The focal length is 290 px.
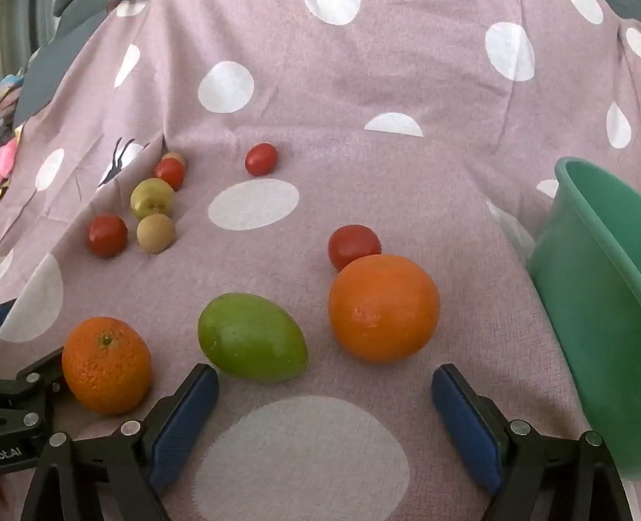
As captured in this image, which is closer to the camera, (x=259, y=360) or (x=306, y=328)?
(x=259, y=360)

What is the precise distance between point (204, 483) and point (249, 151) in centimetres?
24.2

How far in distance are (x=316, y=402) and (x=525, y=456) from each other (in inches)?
3.12

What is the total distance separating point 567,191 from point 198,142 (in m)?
0.29

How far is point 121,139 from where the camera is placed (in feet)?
0.84

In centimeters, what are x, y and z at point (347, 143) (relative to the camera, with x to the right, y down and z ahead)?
(2.3, -10.3, 24.3)

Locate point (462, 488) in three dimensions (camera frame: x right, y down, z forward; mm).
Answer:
(46, 72, 64)

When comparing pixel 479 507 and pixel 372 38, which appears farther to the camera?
pixel 372 38

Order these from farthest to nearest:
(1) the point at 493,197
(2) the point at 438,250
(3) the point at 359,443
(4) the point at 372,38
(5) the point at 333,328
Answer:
1. (4) the point at 372,38
2. (1) the point at 493,197
3. (2) the point at 438,250
4. (5) the point at 333,328
5. (3) the point at 359,443

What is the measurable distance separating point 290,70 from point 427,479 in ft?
1.20

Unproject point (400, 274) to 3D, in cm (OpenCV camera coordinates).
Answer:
(3.0, 0.5, 10.7)

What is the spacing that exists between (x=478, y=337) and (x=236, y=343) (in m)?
0.10

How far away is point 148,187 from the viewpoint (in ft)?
0.59

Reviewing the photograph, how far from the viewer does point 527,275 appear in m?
0.11

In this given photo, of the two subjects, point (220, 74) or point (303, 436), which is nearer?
point (303, 436)

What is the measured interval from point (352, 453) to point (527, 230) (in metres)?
0.20

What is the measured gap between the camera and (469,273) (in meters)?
0.14

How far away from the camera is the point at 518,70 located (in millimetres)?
216

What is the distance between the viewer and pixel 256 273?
161 millimetres

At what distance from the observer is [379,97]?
0.927 feet

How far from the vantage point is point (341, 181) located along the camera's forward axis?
0.23 metres

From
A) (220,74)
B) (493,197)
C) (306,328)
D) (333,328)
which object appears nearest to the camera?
(333,328)

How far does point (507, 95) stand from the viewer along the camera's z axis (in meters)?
0.24
